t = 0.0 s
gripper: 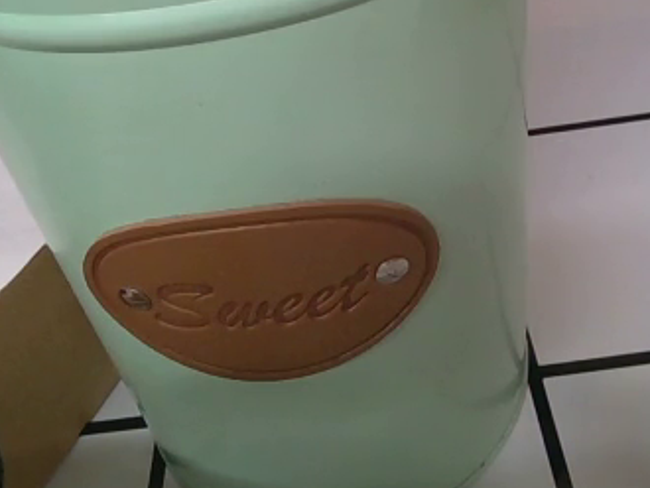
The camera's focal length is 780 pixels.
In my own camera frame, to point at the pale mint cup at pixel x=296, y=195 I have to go up.
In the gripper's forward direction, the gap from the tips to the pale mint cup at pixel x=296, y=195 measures 3.2 cm.
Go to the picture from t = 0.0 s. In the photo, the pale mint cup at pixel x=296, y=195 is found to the left of the gripper.
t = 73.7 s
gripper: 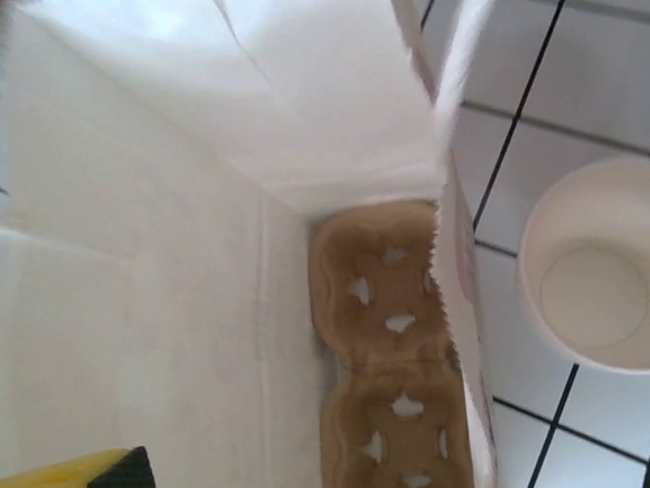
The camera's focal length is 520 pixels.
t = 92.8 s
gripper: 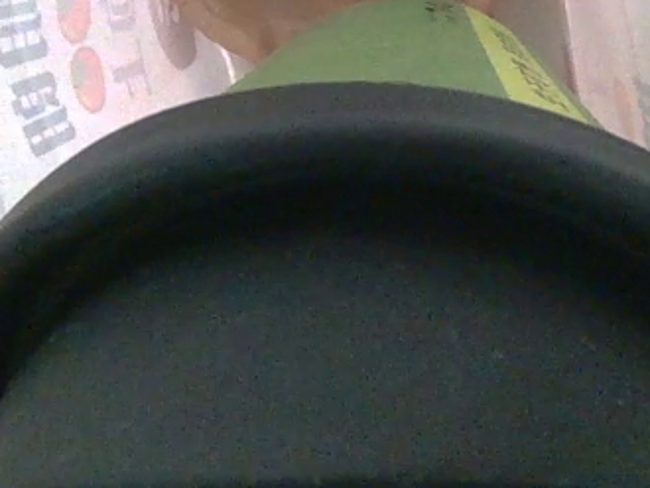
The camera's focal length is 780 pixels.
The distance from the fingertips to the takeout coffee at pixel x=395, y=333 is 4.9 cm.
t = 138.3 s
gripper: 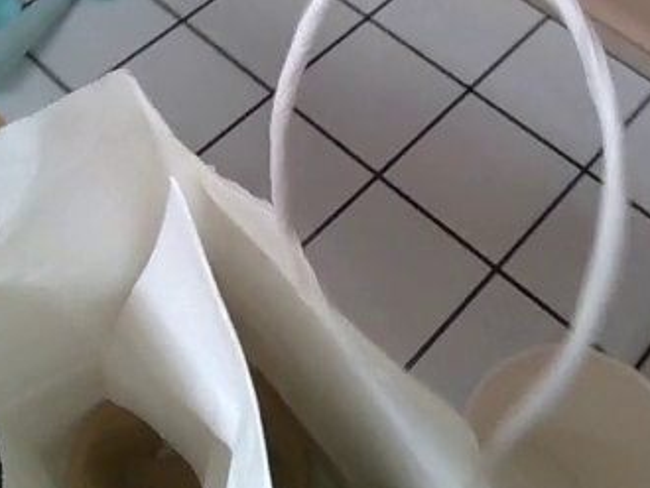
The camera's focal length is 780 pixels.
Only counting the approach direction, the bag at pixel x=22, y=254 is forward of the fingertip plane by 12.8 cm.
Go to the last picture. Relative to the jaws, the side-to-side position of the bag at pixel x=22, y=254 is 10.2 cm left.
